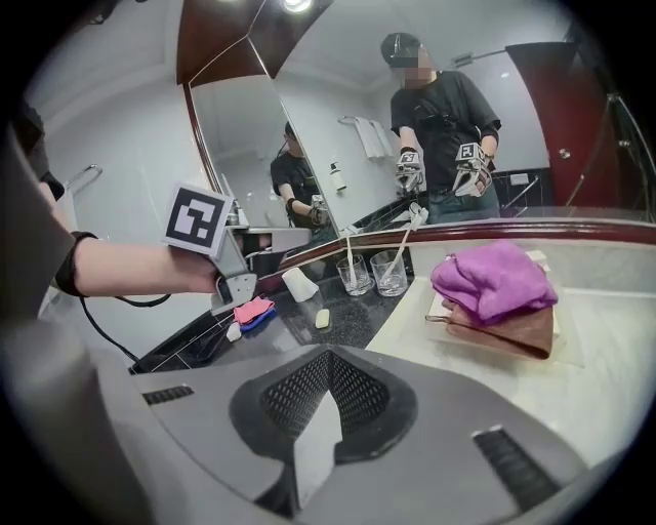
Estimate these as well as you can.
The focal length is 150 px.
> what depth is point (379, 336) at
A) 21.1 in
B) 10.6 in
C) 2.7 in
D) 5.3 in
B)
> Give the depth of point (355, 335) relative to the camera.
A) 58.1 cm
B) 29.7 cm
B)
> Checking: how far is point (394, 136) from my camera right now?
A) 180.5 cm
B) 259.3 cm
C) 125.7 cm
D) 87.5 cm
C)
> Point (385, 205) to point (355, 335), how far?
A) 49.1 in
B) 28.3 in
A)
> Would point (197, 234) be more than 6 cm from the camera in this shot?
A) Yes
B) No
A)
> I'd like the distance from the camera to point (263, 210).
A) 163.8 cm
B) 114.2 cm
A)
